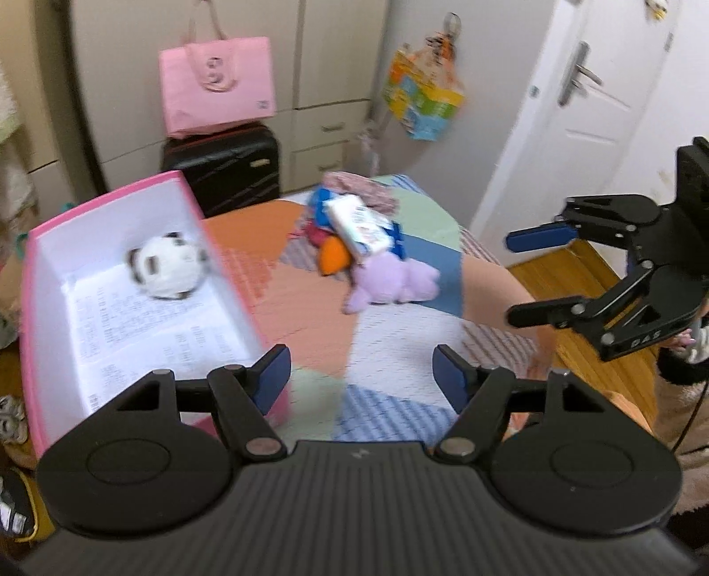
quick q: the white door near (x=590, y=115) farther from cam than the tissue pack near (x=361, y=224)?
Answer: Yes.
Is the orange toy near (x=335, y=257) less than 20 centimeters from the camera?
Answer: No.
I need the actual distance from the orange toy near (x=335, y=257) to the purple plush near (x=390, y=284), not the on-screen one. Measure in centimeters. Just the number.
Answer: 7
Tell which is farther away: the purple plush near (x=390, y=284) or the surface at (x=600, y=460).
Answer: purple plush near (x=390, y=284)
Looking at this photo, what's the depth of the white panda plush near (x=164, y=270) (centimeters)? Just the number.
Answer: 29
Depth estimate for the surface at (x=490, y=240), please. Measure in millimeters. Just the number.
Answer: 1149
